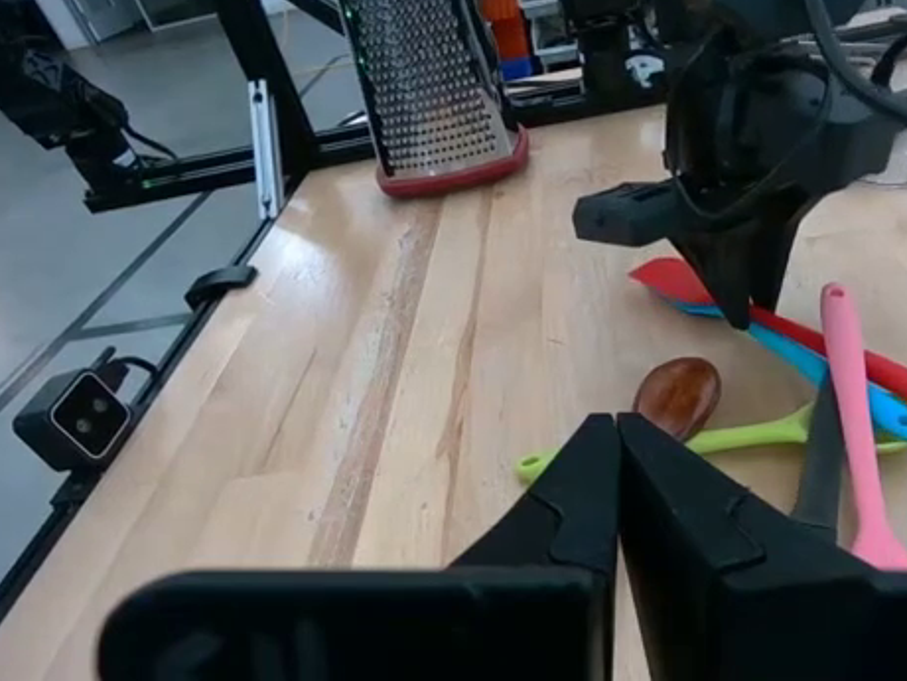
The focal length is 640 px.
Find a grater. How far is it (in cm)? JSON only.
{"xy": [424, 77], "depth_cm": 58.2}
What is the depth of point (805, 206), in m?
0.329
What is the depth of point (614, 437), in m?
0.094
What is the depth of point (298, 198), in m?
0.699
